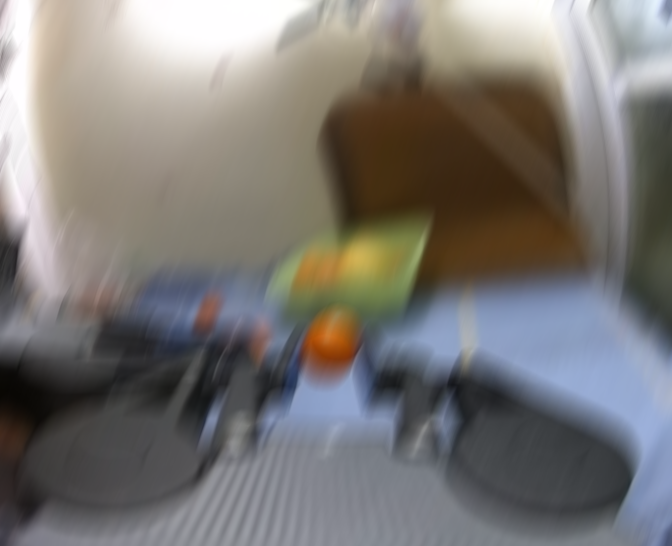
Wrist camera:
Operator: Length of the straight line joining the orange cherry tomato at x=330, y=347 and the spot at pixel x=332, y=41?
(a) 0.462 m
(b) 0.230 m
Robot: a
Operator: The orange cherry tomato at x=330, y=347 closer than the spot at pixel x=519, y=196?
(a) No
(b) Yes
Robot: b
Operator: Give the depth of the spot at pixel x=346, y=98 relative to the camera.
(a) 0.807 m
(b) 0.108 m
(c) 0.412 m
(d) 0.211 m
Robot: c
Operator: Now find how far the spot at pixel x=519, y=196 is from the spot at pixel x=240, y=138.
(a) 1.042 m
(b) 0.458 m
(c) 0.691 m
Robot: b
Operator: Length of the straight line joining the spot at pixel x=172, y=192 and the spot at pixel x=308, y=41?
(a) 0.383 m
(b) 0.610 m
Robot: a
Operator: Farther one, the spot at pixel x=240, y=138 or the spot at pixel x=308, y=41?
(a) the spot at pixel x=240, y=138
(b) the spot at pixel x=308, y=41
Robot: a
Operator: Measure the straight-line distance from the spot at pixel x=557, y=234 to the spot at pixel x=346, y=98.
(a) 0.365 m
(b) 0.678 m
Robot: a
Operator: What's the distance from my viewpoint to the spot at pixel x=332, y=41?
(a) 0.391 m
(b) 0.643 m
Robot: a
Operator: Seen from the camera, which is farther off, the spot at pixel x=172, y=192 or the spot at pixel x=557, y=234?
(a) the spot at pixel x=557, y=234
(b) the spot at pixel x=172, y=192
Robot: b
